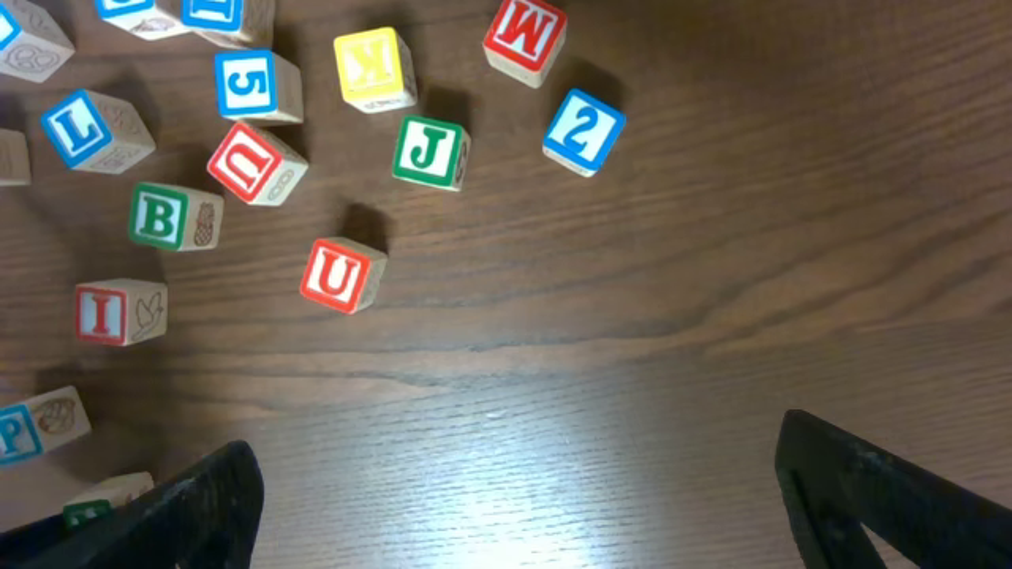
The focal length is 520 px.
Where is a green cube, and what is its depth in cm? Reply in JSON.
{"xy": [434, 141], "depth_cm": 24.4}
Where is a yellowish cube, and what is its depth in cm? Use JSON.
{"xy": [373, 54], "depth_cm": 24.1}
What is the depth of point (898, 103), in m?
0.254
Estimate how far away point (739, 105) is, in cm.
26.0
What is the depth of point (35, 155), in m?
0.292
